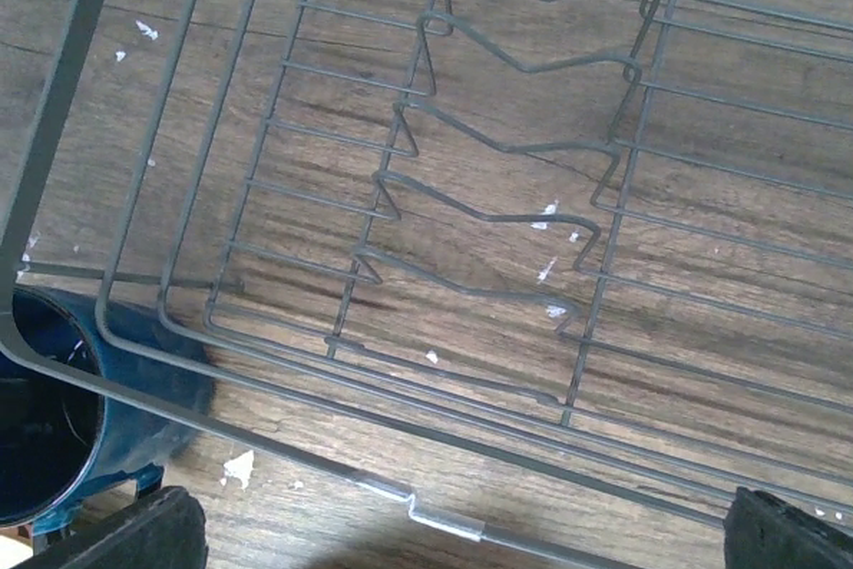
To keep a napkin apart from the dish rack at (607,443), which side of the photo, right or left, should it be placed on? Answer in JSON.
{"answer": "left"}
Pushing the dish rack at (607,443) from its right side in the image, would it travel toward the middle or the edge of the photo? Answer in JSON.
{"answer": "the middle"}
